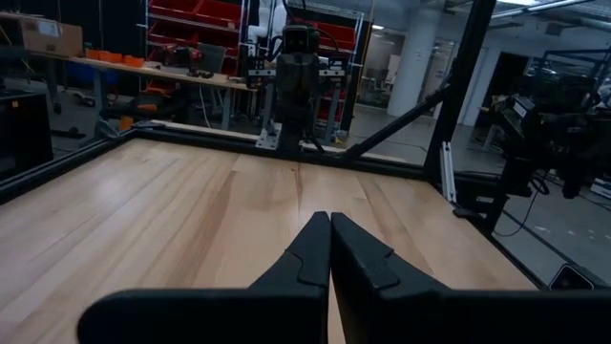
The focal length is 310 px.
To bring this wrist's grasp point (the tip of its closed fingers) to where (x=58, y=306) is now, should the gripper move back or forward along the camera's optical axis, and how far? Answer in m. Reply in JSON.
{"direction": "forward", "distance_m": 0.165}

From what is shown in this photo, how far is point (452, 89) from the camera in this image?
707mm

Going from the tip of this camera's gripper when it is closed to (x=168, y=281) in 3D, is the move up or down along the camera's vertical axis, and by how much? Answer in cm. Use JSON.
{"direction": "down", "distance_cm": 9.3}

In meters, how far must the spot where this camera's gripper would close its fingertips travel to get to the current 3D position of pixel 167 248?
0.328

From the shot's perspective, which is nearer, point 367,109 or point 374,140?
point 374,140

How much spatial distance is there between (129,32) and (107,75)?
2.680ft

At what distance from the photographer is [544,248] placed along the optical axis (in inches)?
100.12

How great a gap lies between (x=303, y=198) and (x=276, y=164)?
17.3 cm

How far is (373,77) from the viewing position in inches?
198.71

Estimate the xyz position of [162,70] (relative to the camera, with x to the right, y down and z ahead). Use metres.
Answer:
(-1.289, -0.932, 2.732)

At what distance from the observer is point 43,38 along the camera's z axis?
7.858ft

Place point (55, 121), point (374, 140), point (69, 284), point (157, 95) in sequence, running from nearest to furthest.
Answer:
point (69, 284) < point (374, 140) < point (157, 95) < point (55, 121)

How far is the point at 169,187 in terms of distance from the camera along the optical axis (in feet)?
1.715

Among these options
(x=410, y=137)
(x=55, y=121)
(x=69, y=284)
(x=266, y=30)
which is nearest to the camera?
(x=69, y=284)

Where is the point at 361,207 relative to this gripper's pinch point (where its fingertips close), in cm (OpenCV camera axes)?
(8.9, 4.1, 46.3)

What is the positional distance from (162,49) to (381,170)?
303.1cm

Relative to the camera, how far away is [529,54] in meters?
4.811

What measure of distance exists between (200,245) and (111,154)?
364 millimetres

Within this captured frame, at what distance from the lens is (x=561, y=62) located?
4.709 metres

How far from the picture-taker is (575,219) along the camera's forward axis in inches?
130.69

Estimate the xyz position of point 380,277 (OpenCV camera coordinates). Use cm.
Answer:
(1.5, 2.1, 6.4)

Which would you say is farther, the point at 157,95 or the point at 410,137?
the point at 410,137

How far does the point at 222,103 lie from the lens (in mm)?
3183

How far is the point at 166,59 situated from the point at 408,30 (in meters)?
3.689

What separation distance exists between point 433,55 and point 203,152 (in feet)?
17.076

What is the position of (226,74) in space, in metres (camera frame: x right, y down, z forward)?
(-0.928, -1.158, 3.537)

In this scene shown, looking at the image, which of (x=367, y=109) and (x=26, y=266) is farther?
(x=367, y=109)
